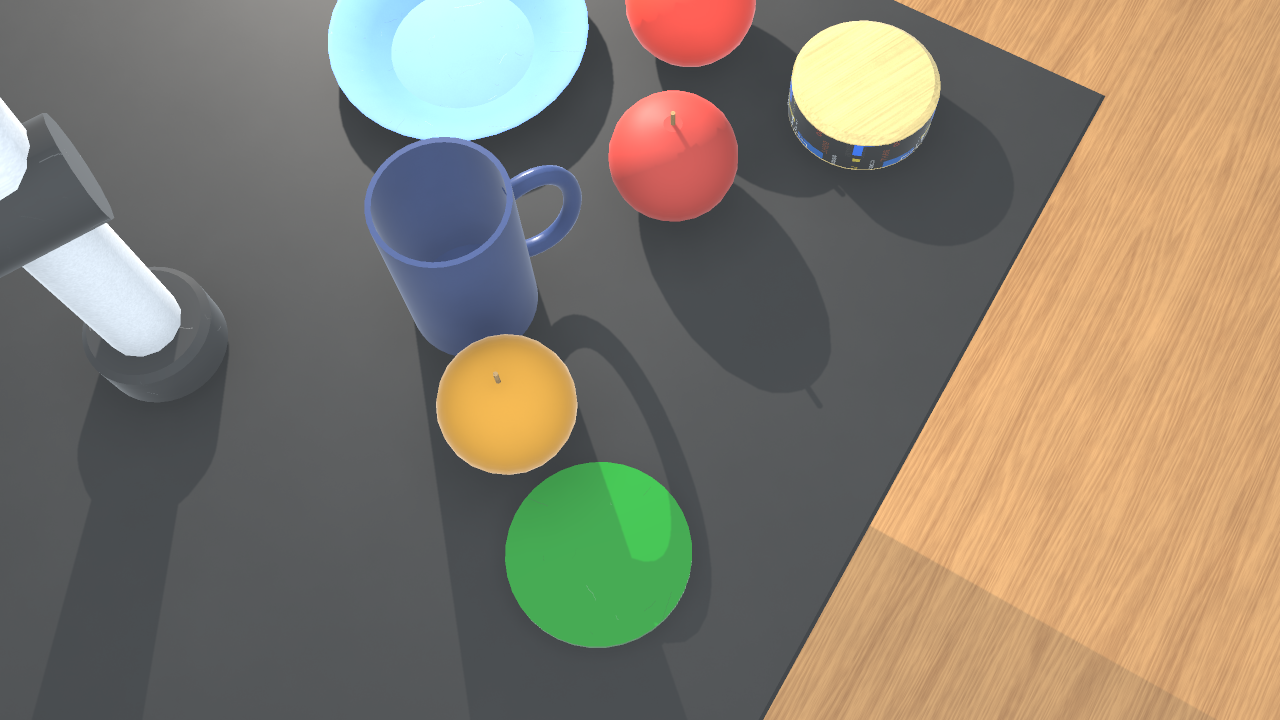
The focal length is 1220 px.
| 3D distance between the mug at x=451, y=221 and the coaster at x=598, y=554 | 19.9 centimeters |
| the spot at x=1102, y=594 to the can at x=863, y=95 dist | 77.5 centimeters |
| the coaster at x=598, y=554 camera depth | 62.9 centimeters |
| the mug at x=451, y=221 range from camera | 67.1 centimeters |
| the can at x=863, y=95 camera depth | 69.2 centimeters |
